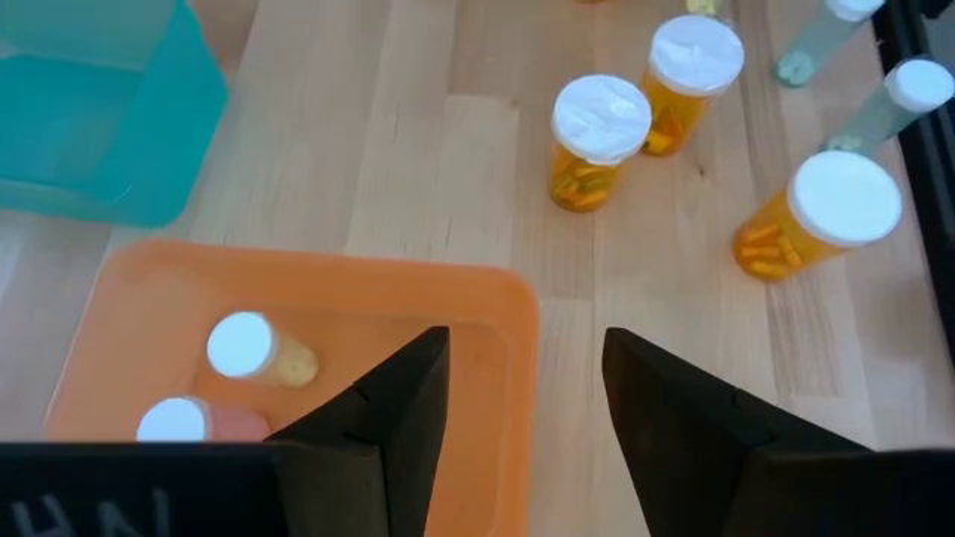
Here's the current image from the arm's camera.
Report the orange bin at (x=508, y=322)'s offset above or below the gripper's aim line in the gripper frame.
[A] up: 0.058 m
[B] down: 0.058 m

B

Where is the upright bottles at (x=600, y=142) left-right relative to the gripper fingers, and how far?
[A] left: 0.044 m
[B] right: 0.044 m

B

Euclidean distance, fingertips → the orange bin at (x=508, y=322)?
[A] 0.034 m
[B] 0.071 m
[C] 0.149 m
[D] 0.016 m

C

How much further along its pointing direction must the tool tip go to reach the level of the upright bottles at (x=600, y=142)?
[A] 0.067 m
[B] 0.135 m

B

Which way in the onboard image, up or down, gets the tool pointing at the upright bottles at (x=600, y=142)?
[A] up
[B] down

A

